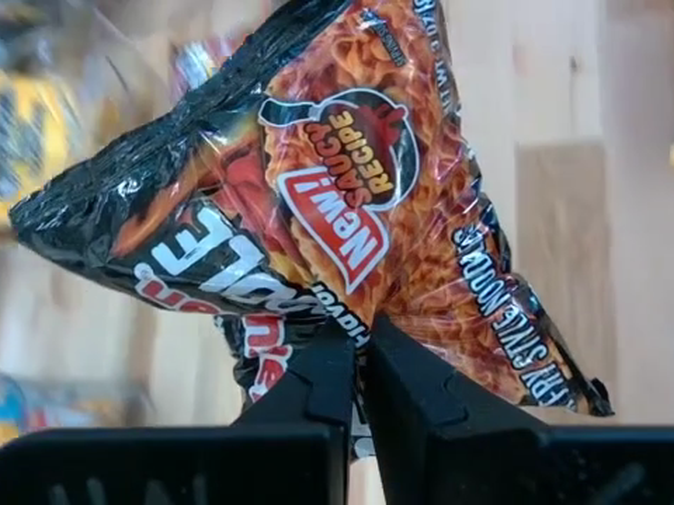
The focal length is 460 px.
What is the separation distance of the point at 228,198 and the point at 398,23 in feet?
0.17

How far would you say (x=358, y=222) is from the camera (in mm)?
94

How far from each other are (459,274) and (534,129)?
0.20 m

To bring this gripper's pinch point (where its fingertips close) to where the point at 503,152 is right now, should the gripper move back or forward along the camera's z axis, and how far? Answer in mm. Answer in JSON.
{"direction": "forward", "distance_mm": 173}

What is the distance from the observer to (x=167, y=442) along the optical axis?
0.03 metres

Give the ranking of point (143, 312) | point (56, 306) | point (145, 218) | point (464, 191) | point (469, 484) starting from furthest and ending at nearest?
1. point (56, 306)
2. point (143, 312)
3. point (464, 191)
4. point (145, 218)
5. point (469, 484)

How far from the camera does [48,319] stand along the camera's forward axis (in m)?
0.39

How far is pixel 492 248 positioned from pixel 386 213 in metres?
0.04

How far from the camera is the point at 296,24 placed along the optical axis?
0.10 m

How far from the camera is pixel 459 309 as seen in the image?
0.388 ft

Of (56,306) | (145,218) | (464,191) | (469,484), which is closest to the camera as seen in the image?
(469,484)

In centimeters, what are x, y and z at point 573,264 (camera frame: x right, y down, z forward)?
(13.1, 0.7, 25.7)

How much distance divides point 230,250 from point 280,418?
0.04 meters

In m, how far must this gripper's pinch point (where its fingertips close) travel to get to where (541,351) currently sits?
0.05

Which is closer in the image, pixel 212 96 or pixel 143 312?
pixel 212 96

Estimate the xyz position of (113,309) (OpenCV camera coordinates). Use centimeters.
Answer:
(-18.6, 4.7, 36.8)

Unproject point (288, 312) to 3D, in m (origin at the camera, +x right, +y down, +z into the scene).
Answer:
(-0.011, 0.013, 0.102)

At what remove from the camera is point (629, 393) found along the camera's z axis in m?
0.23

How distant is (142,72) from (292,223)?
1.297 ft

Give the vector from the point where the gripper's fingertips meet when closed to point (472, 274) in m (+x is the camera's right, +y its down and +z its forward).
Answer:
(0.030, -0.015, 0.009)

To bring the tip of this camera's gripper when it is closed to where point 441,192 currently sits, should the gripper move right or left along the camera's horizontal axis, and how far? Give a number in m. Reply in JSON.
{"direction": "right", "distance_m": 0.020}

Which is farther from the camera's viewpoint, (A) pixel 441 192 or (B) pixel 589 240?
(B) pixel 589 240

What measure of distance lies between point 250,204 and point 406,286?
45 mm

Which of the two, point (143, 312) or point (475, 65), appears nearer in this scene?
point (475, 65)

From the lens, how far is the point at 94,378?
36.0cm

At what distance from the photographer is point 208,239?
0.301 ft

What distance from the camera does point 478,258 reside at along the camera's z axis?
11.9 cm
